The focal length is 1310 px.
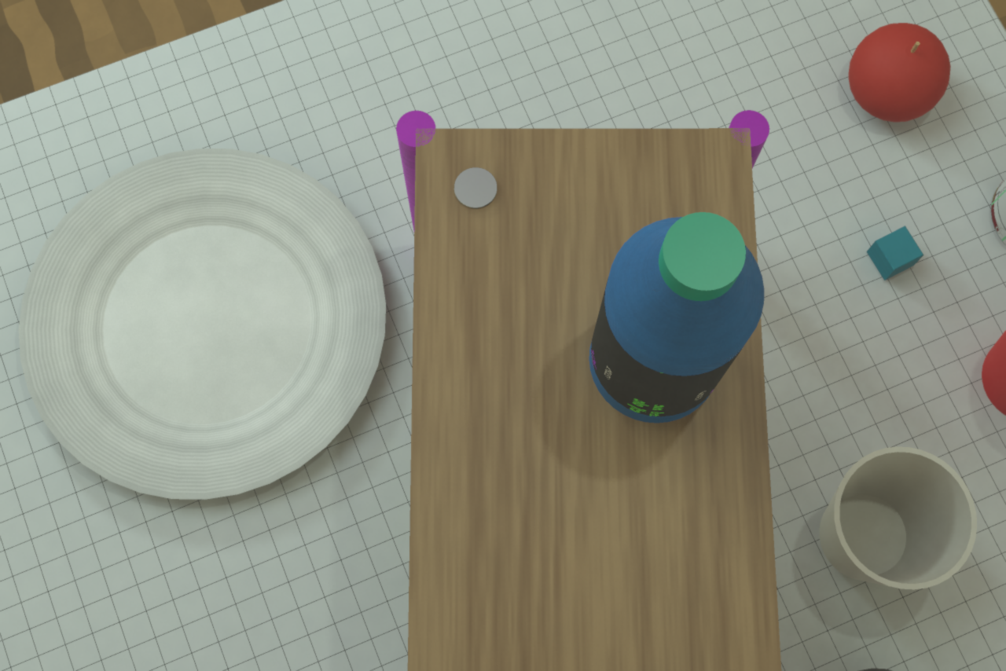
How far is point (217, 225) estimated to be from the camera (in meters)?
0.844

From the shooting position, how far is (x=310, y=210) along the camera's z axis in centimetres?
83.7

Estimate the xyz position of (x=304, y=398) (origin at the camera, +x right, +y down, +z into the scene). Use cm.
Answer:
(-12.2, 3.9, 80.8)

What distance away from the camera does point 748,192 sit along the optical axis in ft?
2.127

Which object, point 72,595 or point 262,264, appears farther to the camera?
point 262,264

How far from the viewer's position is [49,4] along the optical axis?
1.747 meters

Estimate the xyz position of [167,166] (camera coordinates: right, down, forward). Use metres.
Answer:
(-0.215, -0.108, 0.843)

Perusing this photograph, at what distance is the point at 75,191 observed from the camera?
85.4cm

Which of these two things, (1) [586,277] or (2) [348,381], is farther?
(2) [348,381]

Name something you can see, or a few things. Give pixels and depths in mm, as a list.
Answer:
- coin (475, 188): 646 mm
- plate (202, 324): 827 mm

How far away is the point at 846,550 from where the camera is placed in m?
0.712

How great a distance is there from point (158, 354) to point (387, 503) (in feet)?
0.565

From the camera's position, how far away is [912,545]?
78.3 cm

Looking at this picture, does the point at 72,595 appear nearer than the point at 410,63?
Yes

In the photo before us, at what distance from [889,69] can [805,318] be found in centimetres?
16.4

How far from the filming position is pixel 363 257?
82.7cm

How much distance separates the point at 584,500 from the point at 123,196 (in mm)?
399

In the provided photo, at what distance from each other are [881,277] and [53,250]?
52.5 cm
